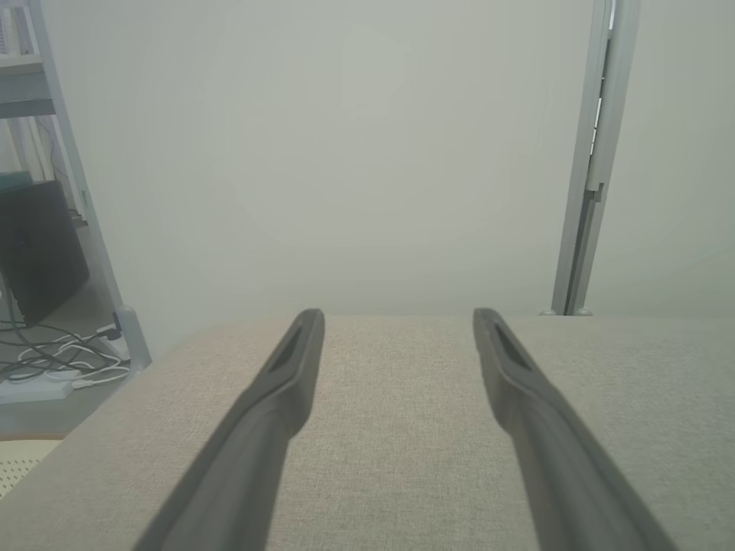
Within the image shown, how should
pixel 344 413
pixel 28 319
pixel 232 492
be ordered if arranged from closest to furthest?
pixel 232 492, pixel 344 413, pixel 28 319

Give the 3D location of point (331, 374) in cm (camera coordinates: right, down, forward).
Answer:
(-3.5, 9.6, 37.1)

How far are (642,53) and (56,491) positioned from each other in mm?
887

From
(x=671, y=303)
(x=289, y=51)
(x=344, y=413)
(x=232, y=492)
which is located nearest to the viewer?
(x=232, y=492)

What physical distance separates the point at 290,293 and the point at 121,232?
35.6cm

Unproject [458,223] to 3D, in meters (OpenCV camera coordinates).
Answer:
(0.171, -0.097, 0.690)

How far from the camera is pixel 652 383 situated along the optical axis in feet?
1.017

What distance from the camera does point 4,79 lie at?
71.5cm

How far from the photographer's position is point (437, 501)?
0.233 metres

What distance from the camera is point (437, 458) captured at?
0.263 m

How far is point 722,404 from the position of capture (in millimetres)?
278

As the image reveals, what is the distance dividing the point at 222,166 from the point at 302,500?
61.7 cm

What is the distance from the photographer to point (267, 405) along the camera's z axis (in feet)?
0.238

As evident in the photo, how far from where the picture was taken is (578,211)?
65.5cm

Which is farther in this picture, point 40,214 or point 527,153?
point 40,214

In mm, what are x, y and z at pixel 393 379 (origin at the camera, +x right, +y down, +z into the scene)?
(25, 97, 352)

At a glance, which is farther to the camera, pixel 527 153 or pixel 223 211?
pixel 223 211

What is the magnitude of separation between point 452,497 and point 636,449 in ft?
0.454

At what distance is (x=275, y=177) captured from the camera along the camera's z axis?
703 mm

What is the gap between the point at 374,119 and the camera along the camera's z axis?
0.641 meters

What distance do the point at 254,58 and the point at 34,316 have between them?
1.223 metres

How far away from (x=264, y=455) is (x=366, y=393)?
28.0 centimetres
